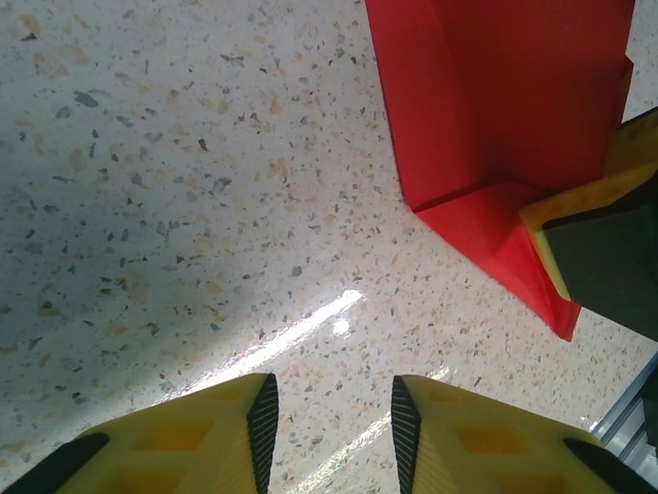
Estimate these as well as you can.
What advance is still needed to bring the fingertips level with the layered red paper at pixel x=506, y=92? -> ~9.5 cm
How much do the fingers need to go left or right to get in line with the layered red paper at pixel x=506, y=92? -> 6.4 cm right
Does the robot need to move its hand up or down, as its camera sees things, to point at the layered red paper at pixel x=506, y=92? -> up
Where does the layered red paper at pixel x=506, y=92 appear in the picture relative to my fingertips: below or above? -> above
